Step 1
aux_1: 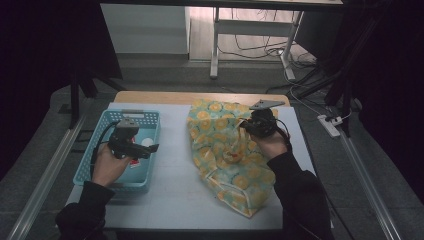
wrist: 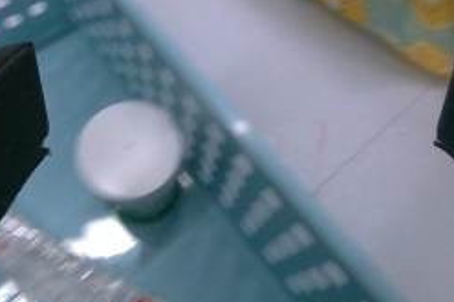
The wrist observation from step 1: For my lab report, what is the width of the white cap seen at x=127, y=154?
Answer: 4.2 cm
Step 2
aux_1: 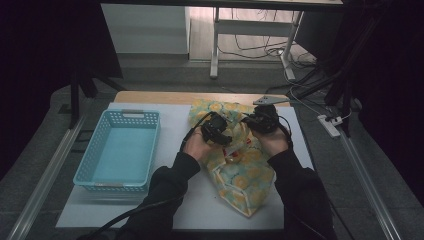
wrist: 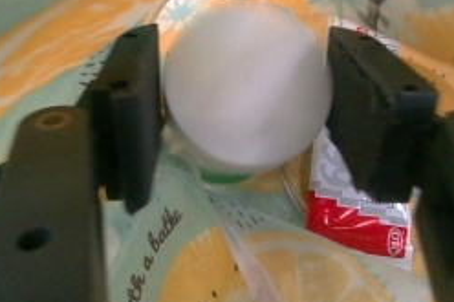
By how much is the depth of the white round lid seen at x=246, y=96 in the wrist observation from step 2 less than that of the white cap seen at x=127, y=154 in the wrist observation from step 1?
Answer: 5.5 cm
